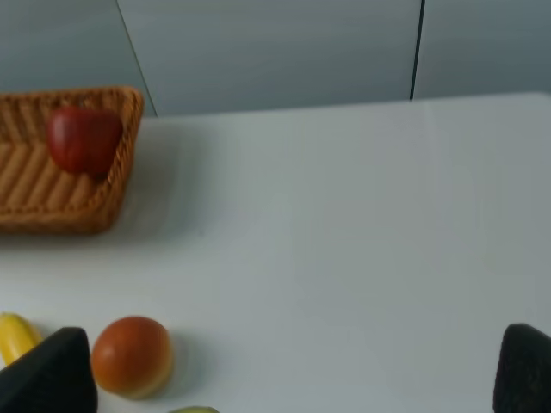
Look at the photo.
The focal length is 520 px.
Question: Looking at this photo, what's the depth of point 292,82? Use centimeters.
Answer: 74.8 centimeters

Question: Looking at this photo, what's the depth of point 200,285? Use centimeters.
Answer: 49.7 centimeters

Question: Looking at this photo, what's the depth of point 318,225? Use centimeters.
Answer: 52.8 centimeters

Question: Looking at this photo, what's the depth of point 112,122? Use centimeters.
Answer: 54.8 centimeters

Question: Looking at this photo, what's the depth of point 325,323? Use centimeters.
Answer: 46.4 centimeters

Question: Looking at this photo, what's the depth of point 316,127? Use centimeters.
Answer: 61.1 centimeters

